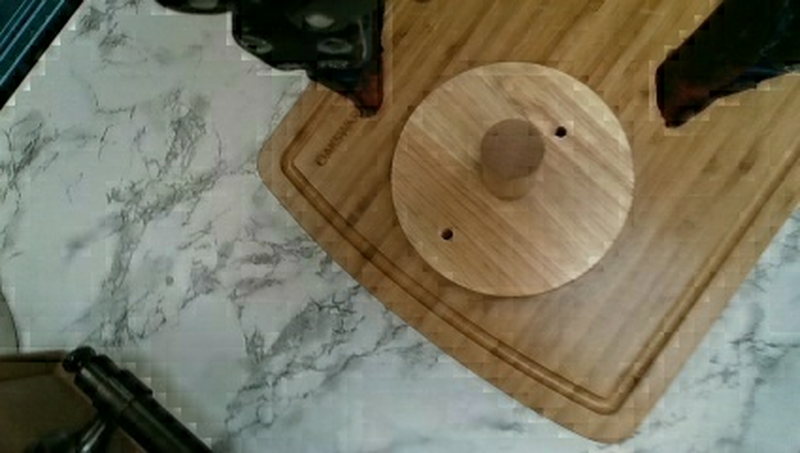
The true width of the round wooden lid at (512, 244) is 14 centimeters.
The range from the camera to the round wooden lid at (512, 244) is 34 centimeters.
The distance of the cutting board at (582, 348) from the round wooden lid at (512, 244) is about 8 centimeters.
